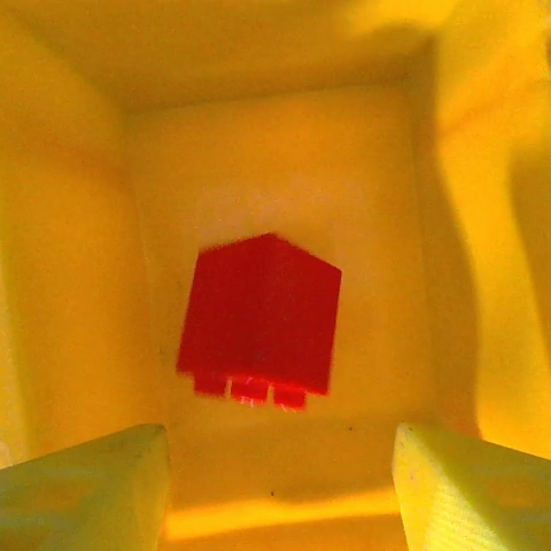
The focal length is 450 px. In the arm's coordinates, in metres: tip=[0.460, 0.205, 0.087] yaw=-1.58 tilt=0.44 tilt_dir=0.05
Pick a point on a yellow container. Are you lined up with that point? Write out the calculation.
Yellow container: pixel (43, 230)
Where the gripper would land: (283, 402)
Gap right in the image ≈ -0.052 m
Gap up in the image ≈ 0.046 m
Image right, in the arm's axes = (cos(yaw), sin(yaw)) = (cos(-1.58), sin(-1.58)) = (-0.009, -1.000)
Image up, in the arm's axes = (-sin(yaw), cos(yaw)) = (1.000, -0.009)
Move = gap right × image right + gap up × image up = -0.052 × (-0.009, -1.000) + 0.046 × (1.000, -0.009) = (0.046, 0.052) m
Goal = tip + move = (0.460, 0.205) + (0.046, 0.052) = (0.506, 0.257) m
Distance to move = √(0.046² + 0.052²) = 0.069 m
Lined up (within 0.02 m)? 0.069 ≥ 0.02, so no
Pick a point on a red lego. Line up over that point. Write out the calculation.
Red lego: pixel (261, 316)
Where the gripper would land: (283, 402)
Gap right in the image ≈ -0.005 m
Gap up in the image ≈ 0.025 m
Image right, in the arm's axes = (cos(yaw), sin(yaw)) = (cos(-1.58), sin(-1.58)) = (-0.009, -1.000)
Image up, in the arm's axes = (-sin(yaw), cos(yaw)) = (1.000, -0.009)
Move = gap right × image right + gap up × image up = -0.005 × (-0.009, -1.000) + 0.025 × (1.000, -0.009) = (0.025, 0.005) m
Goal = tip + move = (0.460, 0.205) + (0.025, 0.005) = (0.485, 0.210) m
Distance to move = √(0.025² + 0.005²) = 0.025 m
Lined up before moving (within 0.02 m)? 0.025 ≥ 0.02, so no
